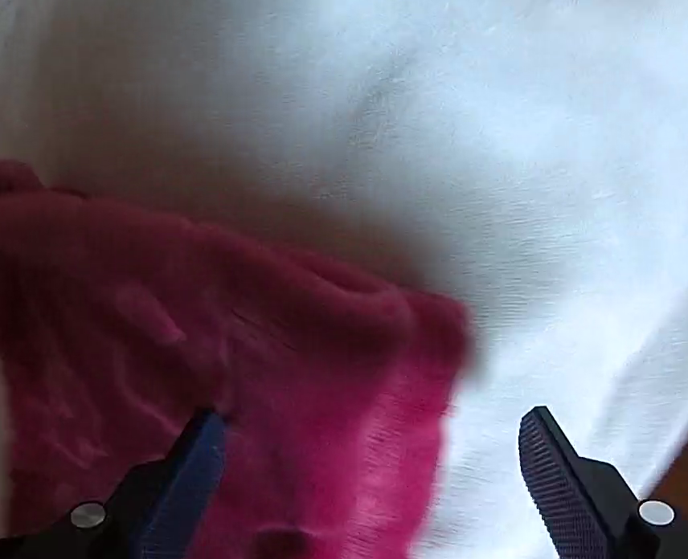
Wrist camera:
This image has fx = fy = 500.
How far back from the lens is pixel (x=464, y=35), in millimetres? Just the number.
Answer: 143
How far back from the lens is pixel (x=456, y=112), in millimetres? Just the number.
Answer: 148
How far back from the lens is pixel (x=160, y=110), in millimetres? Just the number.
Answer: 173
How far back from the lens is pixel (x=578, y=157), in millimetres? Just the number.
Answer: 149
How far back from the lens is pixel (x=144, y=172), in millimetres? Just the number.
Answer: 178
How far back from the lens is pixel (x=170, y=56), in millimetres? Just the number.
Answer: 171
